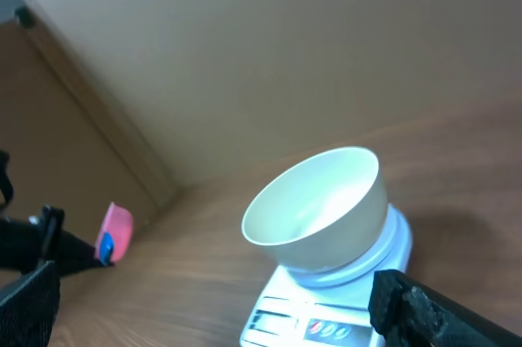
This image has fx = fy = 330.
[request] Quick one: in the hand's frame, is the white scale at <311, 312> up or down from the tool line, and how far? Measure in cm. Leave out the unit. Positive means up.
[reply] -20.5
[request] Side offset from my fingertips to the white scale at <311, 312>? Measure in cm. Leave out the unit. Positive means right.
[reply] +9.1
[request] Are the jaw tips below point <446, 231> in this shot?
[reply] yes
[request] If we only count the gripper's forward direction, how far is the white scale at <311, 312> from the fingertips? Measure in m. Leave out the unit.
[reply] 0.169
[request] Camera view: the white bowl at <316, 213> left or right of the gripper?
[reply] right
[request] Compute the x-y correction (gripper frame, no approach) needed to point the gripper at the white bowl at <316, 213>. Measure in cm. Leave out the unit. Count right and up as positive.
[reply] [+12.4, -17.1]
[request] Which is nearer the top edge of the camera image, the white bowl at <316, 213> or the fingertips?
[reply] the white bowl at <316, 213>
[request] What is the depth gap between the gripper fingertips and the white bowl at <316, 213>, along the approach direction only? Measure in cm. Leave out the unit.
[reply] 29.7
